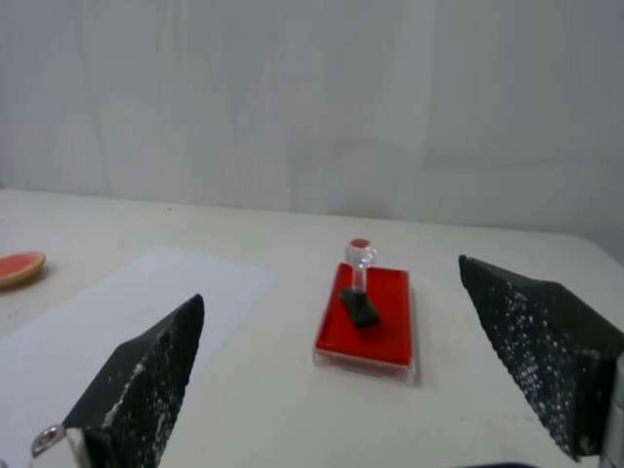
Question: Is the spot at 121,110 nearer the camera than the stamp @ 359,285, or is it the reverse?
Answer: The stamp @ 359,285.

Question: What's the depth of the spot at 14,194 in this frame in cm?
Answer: Approximately 68.5cm.

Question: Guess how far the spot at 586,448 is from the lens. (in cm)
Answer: Approximately 7.4cm.

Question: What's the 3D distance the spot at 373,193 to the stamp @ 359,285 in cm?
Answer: Approximately 26.9cm.

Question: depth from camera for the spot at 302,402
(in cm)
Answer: Approximately 26.0cm.

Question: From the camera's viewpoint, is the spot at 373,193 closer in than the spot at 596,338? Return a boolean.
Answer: False

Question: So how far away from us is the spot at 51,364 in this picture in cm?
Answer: Approximately 28.4cm.

